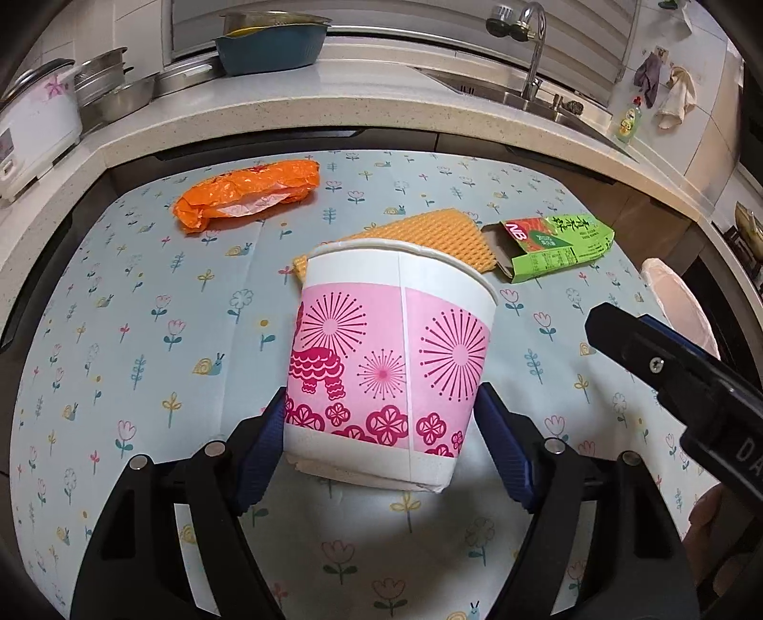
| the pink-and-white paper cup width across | 7.5 centimetres. |
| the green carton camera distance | 20.8 centimetres. |
